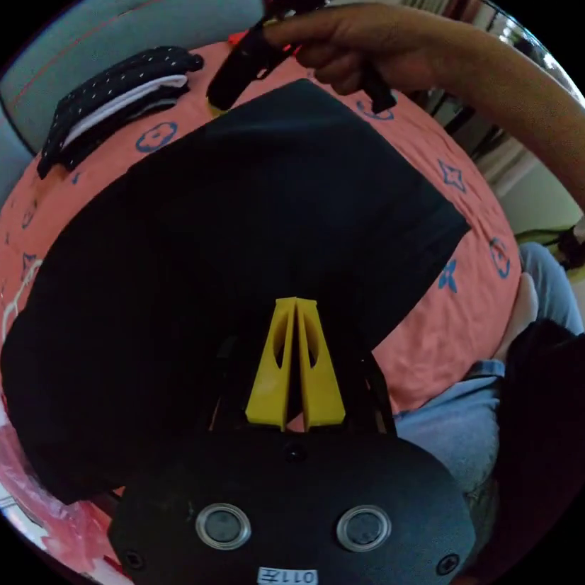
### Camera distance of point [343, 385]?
7.1 centimeters.

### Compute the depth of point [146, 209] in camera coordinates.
14.8 centimeters.

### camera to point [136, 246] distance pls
14.4 centimeters.

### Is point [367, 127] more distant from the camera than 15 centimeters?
Yep.

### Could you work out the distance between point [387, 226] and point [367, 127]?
14.6 centimeters.

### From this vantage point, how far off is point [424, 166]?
21.1 centimeters.

